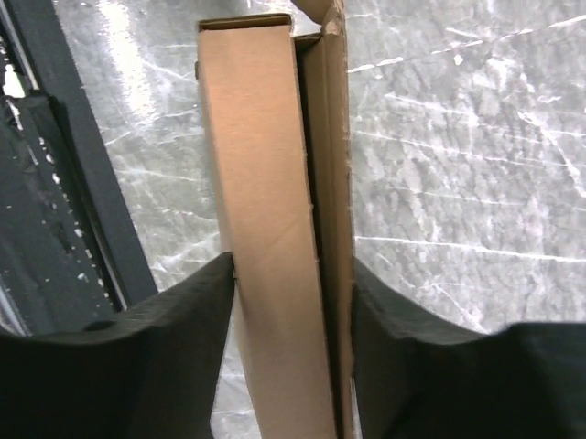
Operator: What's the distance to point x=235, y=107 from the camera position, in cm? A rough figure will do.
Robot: 12 cm
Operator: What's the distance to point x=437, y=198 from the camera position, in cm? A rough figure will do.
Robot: 28 cm
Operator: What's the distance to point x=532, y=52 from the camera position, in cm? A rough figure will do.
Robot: 27 cm
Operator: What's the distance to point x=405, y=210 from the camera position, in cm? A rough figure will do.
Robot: 28 cm
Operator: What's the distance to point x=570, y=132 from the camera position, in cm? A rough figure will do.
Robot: 29 cm
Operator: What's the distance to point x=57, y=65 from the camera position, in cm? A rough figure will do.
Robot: 22 cm
